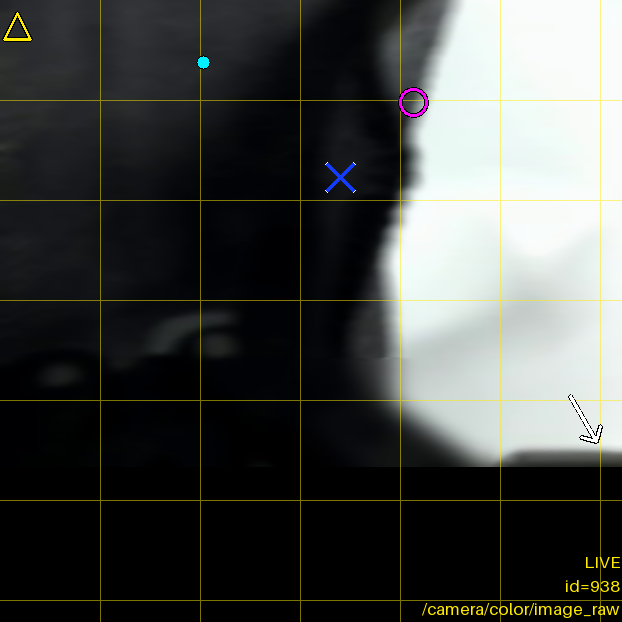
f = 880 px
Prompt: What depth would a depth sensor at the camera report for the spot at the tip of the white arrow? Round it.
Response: About 0.20 metres.

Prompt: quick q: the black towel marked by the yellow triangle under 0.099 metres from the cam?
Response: No.

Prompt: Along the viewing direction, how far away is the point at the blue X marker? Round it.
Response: About 0.17 metres.

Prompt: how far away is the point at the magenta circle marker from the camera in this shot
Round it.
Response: About 0.18 metres.

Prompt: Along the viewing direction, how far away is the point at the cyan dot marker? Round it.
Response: About 0.16 metres.

